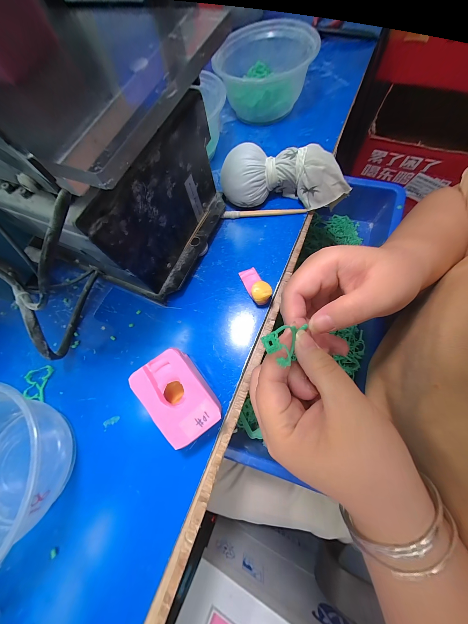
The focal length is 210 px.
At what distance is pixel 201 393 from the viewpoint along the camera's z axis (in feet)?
0.559

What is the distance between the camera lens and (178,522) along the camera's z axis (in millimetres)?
175

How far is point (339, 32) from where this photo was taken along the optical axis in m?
0.361

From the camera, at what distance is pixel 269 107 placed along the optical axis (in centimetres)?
29.1

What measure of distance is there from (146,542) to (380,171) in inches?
26.43

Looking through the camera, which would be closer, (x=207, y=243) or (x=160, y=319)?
(x=160, y=319)

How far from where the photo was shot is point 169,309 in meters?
0.236

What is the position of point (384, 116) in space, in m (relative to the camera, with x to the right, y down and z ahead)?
(0.357, -0.463, 0.503)

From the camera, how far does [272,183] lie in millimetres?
245

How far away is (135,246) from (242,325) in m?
0.122

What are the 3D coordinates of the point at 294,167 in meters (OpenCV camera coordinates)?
(0.066, -0.157, 0.232)

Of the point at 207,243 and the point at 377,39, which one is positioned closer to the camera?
the point at 207,243

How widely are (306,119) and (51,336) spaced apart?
43.9cm

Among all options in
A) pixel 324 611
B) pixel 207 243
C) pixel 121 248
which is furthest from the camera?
pixel 324 611

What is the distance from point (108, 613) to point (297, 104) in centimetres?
57.8

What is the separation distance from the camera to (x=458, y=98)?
0.502 metres

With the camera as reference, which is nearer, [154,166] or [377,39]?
[154,166]

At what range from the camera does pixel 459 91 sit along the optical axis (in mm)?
491

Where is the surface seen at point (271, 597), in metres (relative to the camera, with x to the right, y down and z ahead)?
(0.048, 0.370, 0.276)

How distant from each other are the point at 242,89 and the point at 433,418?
1.326ft

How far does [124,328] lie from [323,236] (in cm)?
35.2

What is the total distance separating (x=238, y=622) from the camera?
0.852 ft

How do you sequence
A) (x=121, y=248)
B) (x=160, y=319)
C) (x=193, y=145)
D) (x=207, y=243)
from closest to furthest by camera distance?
(x=121, y=248), (x=193, y=145), (x=160, y=319), (x=207, y=243)
